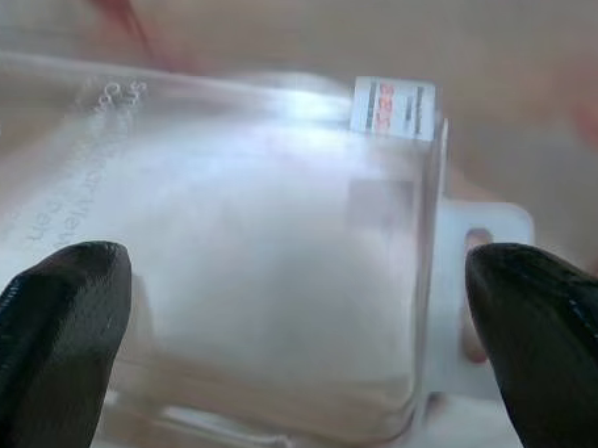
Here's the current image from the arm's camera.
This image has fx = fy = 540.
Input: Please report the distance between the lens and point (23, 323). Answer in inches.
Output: 2.5 inches.
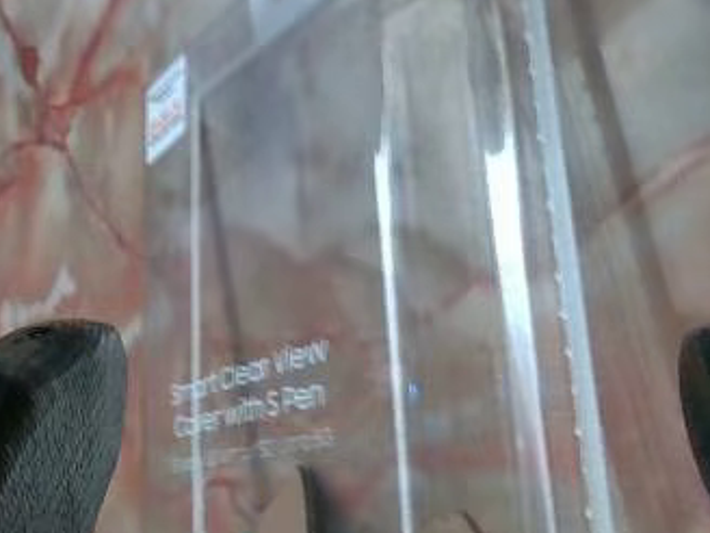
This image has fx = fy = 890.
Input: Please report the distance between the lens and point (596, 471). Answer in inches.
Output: 4.8 inches.
